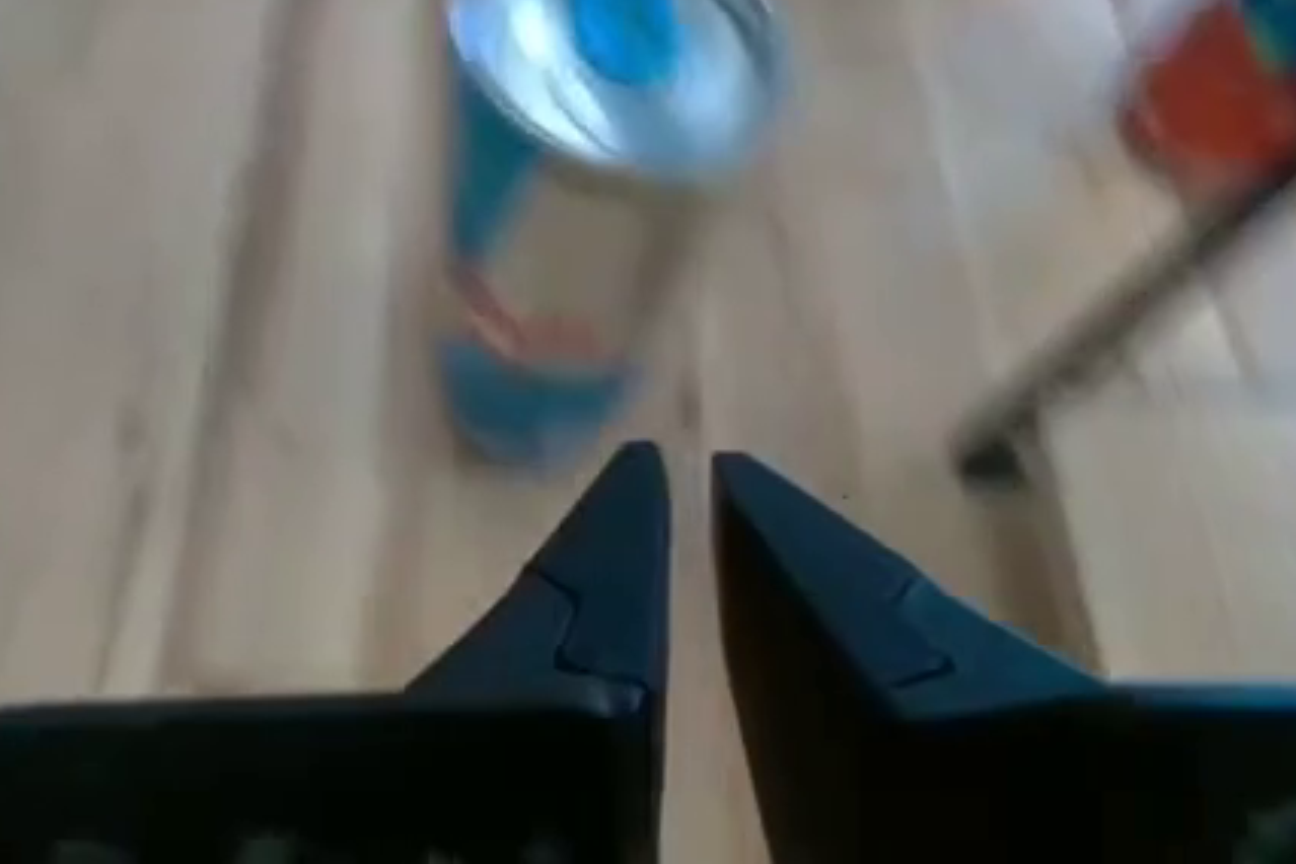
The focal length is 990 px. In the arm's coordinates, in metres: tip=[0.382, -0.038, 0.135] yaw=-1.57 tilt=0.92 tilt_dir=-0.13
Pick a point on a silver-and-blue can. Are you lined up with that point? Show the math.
Silver-and-blue can: at (606, 162)
Going straight down, the gripper lands at: (560, 716)
Gap right in the image ≈ -0.011 m (as if seen from straight overhead; perspective puts the point's pixel right of the landing spot)
Gap up in the image ≈ 0.054 m
Image right, in the arm's axes = (cos(yaw), sin(yaw)) = (cos(-1.57), sin(-1.57)) = (0.001, -1.000)
Image up, in the arm's axes = (-sin(yaw), cos(yaw)) = (1.000, 0.001)
Move = gap right · image right + gap up · image up = -0.011 · (0.001, -1.000) + 0.054 · (1.000, 0.001) = (0.054, 0.011) m
Goal = tip + move = (0.382, -0.038) + (0.054, 0.011) = (0.436, -0.027) m
Length of the move = √(0.054² + 0.011²) = 0.055 m
Lined up (within 0.02 m)? 0.055 ≥ 0.02, so no
